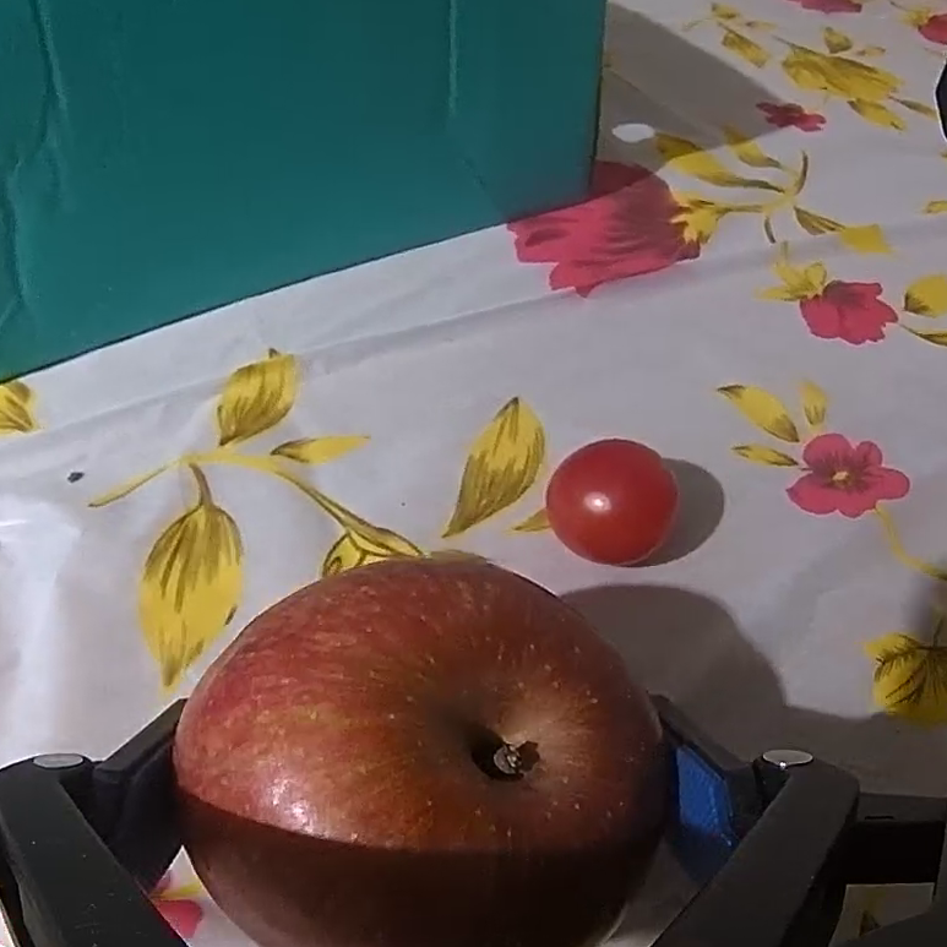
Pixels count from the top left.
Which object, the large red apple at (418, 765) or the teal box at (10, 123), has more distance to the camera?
the teal box
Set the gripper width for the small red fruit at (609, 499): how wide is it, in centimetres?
2.6 centimetres
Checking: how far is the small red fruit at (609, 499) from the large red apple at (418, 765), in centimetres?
9.3 centimetres
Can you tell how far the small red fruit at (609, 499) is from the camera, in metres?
0.180 metres
